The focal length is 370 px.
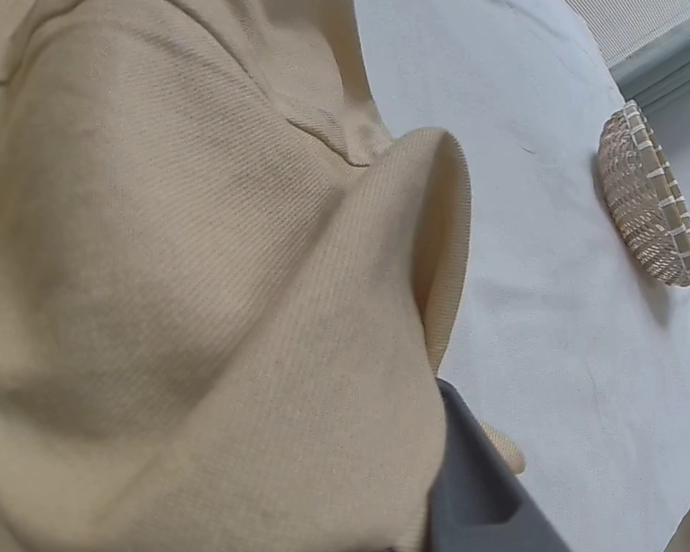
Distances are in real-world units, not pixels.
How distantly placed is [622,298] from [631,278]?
0.189 feet

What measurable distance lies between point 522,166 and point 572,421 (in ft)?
0.709

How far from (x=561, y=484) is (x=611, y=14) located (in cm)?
166.8

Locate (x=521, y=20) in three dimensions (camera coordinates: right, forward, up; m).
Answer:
(0.279, 0.460, 0.401)

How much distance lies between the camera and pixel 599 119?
0.542 meters

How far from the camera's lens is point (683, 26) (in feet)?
3.036

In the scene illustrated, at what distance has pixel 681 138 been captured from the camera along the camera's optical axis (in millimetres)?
1282

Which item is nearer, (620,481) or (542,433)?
(542,433)

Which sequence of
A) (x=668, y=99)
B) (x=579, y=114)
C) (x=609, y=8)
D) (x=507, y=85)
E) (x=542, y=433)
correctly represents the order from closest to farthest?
(x=542, y=433), (x=507, y=85), (x=579, y=114), (x=609, y=8), (x=668, y=99)

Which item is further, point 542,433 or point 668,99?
point 668,99

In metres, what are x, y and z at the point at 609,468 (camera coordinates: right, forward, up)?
(0.207, 0.255, -0.173)

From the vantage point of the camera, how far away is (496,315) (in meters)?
0.227

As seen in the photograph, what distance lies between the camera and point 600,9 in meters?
0.992

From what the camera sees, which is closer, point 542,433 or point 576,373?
point 542,433

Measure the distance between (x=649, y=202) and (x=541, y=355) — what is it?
0.856 feet

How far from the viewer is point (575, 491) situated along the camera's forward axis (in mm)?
225

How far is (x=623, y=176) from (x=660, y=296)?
0.207 metres

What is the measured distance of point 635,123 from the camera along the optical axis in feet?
1.114

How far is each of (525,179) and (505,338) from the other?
152 mm

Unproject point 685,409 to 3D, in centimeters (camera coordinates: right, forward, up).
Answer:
(46.6, 40.2, -22.3)

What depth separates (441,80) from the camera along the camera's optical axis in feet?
0.865

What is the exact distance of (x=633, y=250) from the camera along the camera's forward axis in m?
0.387

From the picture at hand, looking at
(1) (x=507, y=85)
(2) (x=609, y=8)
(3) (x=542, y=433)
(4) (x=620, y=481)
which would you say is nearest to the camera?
(3) (x=542, y=433)
